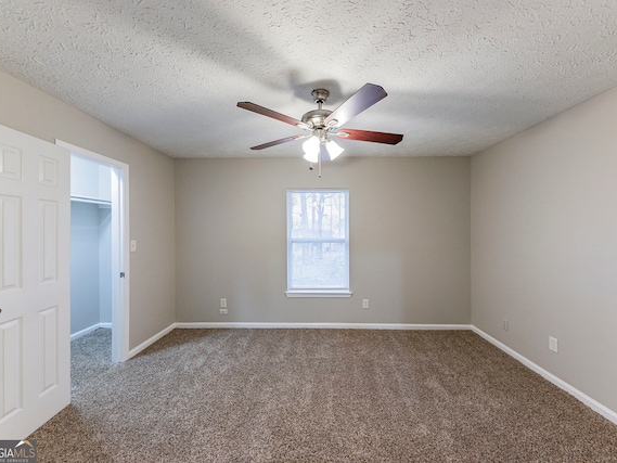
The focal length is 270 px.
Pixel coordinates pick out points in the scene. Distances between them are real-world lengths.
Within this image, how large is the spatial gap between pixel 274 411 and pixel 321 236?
226cm

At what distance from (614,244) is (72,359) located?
16.2 ft

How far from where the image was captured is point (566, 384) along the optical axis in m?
2.22

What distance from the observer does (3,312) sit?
5.54ft

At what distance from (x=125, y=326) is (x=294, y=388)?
75.3 inches

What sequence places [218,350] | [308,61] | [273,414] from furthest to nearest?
[218,350] → [273,414] → [308,61]

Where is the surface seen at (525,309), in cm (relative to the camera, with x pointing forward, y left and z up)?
(269, -221, -79)

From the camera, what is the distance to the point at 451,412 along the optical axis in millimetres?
1984

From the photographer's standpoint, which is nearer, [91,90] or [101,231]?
[91,90]

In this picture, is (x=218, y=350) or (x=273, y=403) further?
(x=218, y=350)

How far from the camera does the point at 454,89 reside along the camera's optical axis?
1.94 metres

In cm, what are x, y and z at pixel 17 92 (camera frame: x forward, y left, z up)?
(187, 195, 93)

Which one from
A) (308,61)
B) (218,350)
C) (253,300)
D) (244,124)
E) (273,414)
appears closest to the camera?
(308,61)

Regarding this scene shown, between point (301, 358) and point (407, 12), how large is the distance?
2916 millimetres

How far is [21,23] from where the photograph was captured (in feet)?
4.49

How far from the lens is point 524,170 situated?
2.70 metres

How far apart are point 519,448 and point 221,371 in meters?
2.36

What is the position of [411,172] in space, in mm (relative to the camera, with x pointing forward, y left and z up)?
(3711, -1434, 810)

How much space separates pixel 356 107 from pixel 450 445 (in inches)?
85.9

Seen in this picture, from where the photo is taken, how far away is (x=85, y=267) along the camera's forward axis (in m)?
3.71

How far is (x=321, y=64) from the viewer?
167 cm

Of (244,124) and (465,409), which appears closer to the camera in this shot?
(465,409)

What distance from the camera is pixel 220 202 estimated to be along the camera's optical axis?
3.82 m
